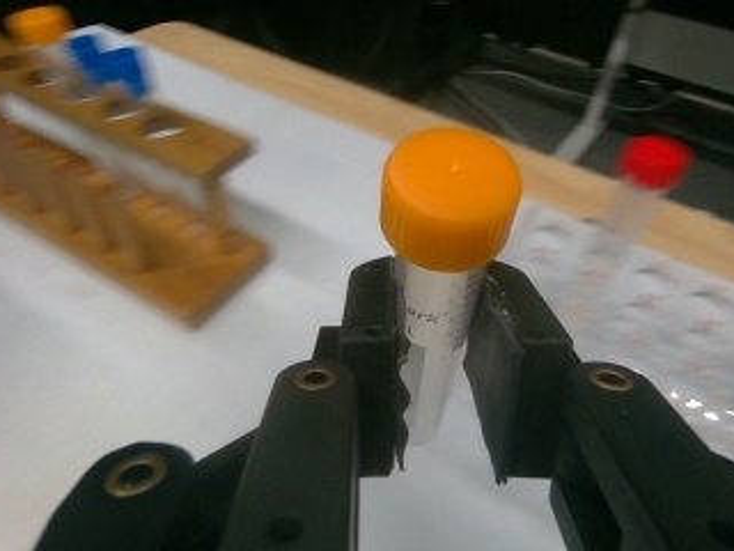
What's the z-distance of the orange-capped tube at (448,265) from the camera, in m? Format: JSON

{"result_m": 0.064}

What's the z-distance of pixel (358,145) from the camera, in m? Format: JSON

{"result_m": 0.402}

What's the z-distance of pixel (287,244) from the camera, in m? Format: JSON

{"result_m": 0.323}

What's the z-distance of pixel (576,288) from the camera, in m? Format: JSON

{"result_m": 0.212}

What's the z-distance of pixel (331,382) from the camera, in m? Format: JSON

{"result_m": 0.069}

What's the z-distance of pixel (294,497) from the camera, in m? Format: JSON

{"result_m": 0.051}

